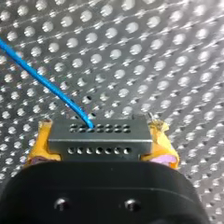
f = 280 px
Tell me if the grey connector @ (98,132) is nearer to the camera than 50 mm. nope
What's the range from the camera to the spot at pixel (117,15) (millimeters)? 264 mm
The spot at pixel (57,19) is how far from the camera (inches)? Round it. 11 in
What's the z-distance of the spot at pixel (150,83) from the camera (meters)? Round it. 0.28 m
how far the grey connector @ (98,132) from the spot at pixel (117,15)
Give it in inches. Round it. 7 in
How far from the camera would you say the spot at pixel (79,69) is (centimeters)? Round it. 29 cm
